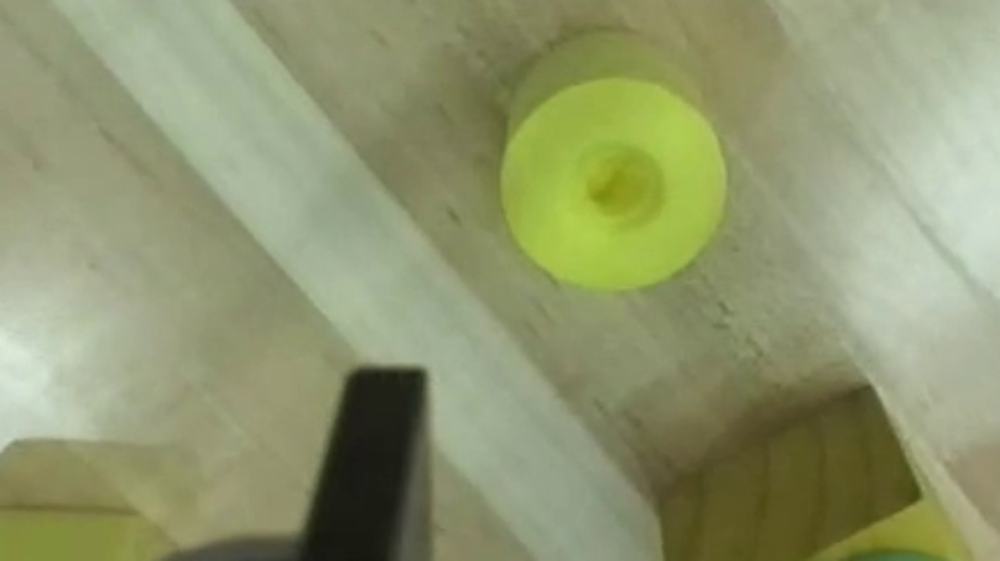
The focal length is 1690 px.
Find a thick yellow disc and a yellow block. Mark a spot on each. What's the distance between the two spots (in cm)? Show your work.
Thick yellow disc: pixel (613, 144), depth ~ 28.4 cm
Yellow block: pixel (807, 502), depth ~ 31.0 cm
Gap in the image plane ~ 7.3 cm
Depth gap = 31.0 - 28.4 = 2.6 cm
Total distance = sqrt(gap in the image plane**2 + depth gap**2) = sqrt(7.3**2 + 2.6**2) = 7.7 cm
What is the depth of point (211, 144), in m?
0.32
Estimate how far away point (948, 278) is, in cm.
33.0
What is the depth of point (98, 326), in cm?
33.0
